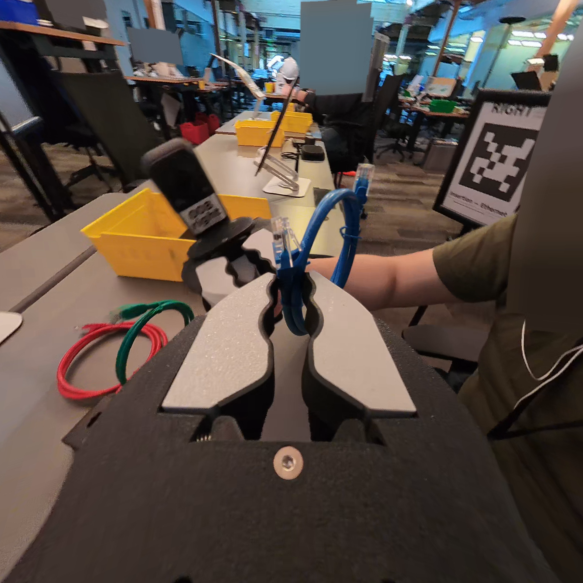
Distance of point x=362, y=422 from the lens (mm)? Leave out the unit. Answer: 62
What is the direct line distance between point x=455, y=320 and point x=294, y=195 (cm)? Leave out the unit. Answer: 126.0
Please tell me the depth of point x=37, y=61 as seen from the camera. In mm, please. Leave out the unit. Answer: 1766
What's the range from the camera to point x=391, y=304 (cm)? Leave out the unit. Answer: 43.8
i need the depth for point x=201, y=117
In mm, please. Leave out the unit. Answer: 4369
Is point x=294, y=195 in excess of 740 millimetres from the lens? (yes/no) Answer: Yes
